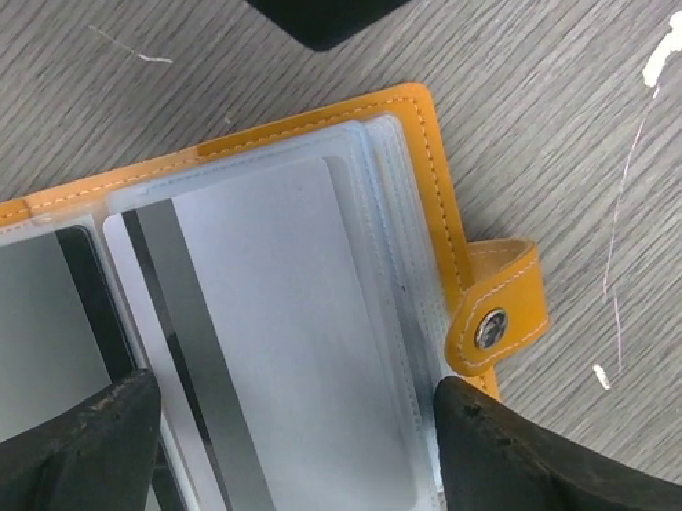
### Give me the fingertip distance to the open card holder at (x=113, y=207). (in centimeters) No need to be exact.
Distance is 6 centimeters.

